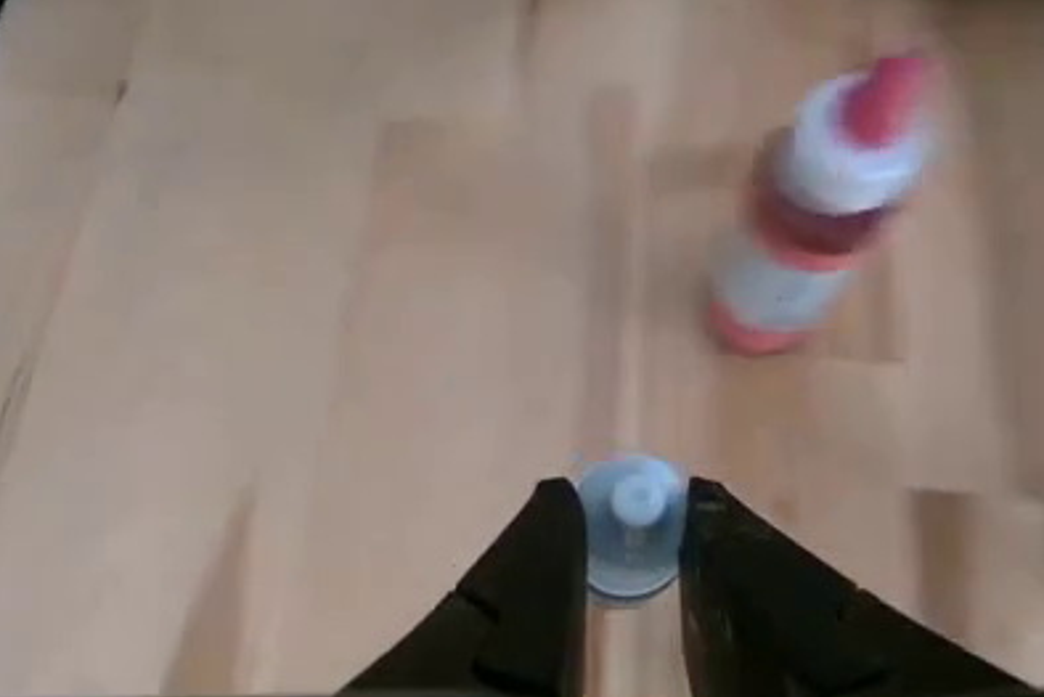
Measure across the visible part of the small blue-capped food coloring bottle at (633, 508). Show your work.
Physical span ~ 1.9 cm
Opposite edges: (633, 457), (633, 600)
Apparent span = 600 - 457 = 143 px
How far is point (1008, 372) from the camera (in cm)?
26.9
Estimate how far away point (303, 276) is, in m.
0.270
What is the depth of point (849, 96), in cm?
17.7
